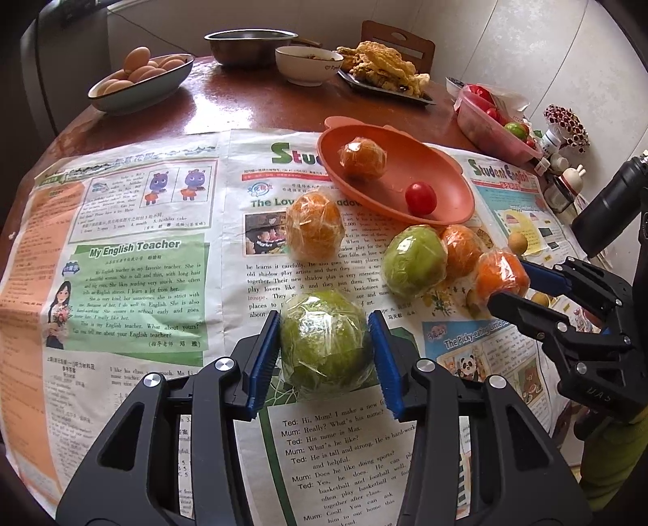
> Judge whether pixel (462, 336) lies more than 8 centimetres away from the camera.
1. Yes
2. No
1
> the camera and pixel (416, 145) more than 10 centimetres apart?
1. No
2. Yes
2
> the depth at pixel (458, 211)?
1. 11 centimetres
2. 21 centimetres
2
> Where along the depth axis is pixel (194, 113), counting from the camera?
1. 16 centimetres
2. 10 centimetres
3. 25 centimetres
3
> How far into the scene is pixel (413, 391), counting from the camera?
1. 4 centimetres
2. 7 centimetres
2
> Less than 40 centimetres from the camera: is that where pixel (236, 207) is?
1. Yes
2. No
1
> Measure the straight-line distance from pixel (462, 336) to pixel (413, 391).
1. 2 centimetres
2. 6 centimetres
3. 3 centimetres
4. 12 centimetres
4
